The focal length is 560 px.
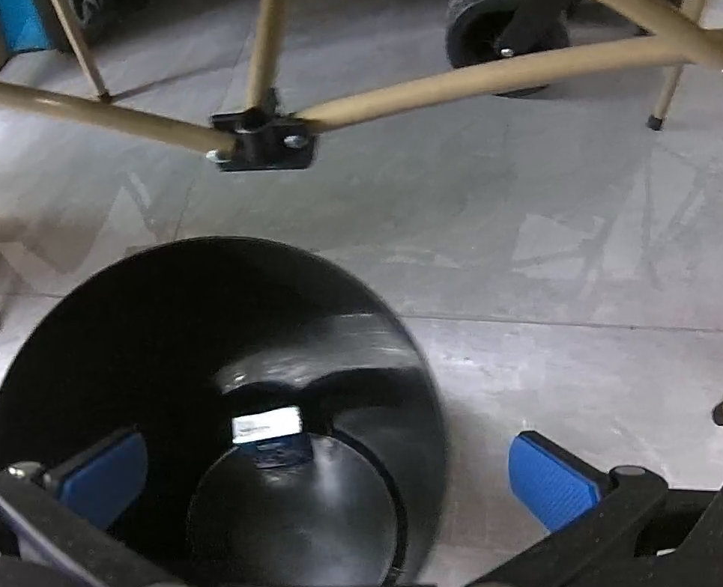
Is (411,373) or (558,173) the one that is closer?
(411,373)

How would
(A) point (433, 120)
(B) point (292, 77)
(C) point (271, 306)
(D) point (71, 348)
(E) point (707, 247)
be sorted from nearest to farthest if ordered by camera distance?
1. (D) point (71, 348)
2. (C) point (271, 306)
3. (E) point (707, 247)
4. (A) point (433, 120)
5. (B) point (292, 77)

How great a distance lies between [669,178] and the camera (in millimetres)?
641

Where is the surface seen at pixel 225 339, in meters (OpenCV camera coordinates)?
(-0.086, 0.029, 0.345)

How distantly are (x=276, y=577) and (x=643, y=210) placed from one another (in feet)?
1.876

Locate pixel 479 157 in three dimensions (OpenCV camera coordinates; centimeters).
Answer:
(14.6, -16.7, 66.4)

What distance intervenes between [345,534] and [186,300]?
269 millimetres

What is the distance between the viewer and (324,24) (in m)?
0.839

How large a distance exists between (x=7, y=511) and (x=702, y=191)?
0.774 meters

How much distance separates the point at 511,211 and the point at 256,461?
0.387 meters

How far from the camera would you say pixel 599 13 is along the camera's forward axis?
84.4 cm

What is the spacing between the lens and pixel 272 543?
1.482 feet

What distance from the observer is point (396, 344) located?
0.253m

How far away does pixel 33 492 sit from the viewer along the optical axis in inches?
2.93

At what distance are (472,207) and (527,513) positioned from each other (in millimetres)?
341

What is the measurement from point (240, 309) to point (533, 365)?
31.9cm

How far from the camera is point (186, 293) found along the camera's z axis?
29.9cm

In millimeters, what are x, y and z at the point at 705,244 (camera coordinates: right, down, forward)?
(421, -61, 586)

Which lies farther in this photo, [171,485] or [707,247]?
[707,247]

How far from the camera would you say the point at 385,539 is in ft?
1.474

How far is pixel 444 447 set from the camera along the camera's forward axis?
0.213 meters

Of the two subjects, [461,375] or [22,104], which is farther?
[461,375]

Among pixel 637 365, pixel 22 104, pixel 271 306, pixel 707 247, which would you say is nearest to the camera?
pixel 22 104
